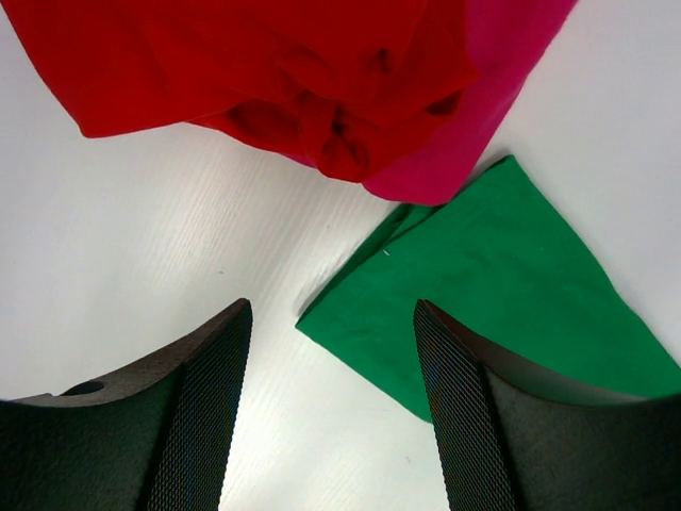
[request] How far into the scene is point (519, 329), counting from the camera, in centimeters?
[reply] The camera is 27.9 centimeters from point (519, 329).
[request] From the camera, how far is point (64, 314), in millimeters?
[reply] I'd say 316 millimeters.
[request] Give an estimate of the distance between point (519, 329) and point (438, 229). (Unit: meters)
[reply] It comes to 0.091 meters.
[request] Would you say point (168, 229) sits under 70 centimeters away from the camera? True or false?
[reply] true
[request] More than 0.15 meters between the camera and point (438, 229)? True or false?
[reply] true
